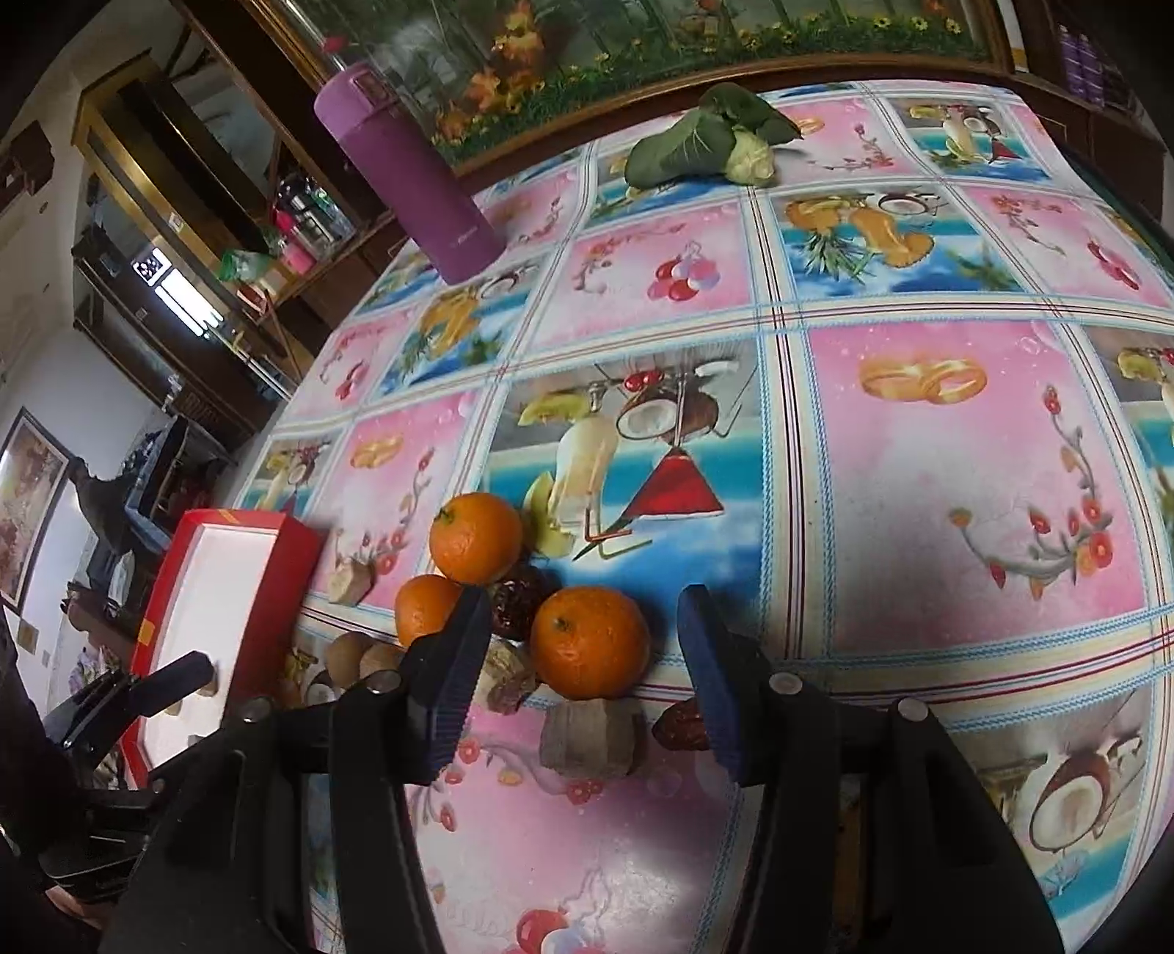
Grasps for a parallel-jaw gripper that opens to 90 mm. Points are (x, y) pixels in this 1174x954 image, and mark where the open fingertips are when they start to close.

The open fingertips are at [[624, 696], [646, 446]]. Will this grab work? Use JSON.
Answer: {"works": false, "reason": "finger_hits_object"}

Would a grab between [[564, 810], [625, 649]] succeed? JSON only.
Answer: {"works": false, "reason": "finger_hits_object"}

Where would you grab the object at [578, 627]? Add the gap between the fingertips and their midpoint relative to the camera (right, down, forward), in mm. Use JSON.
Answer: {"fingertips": [[526, 691], [696, 681]], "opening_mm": 53, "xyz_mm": [7, 58, 120]}

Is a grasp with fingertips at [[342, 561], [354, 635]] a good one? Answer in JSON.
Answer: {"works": true}

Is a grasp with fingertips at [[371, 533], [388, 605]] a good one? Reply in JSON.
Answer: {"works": false, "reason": "slips"}

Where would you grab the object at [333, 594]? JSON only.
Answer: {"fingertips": [[351, 554], [360, 625]]}

